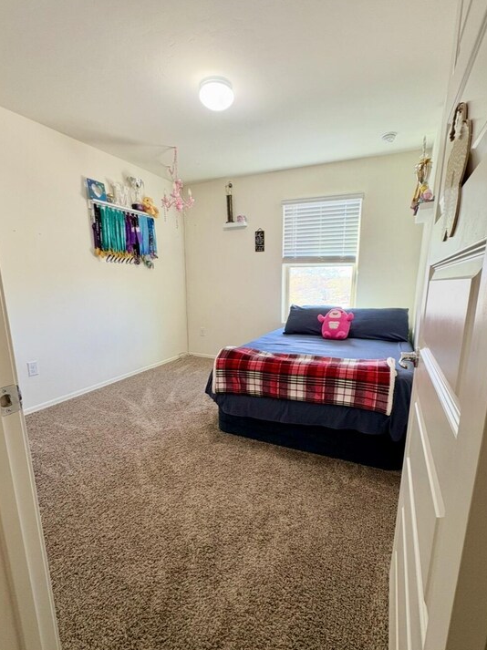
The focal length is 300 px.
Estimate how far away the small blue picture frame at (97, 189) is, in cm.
310.5
